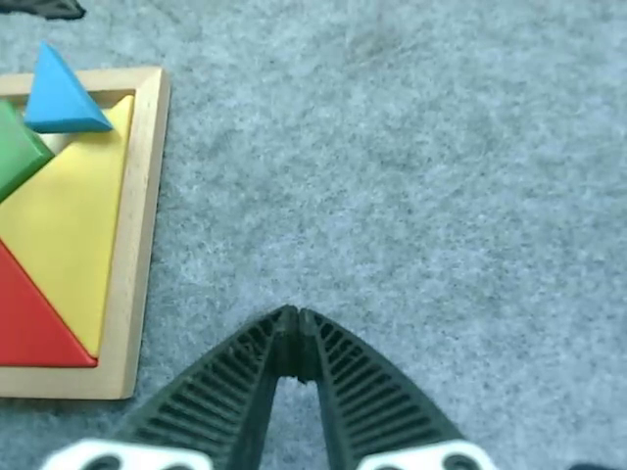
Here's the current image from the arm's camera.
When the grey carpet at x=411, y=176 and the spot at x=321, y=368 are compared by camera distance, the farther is the grey carpet at x=411, y=176.
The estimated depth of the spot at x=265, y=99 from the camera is seventeen centimetres.
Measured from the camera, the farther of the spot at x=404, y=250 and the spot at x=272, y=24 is the spot at x=272, y=24.
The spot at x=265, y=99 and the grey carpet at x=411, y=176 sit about six centimetres from each other.
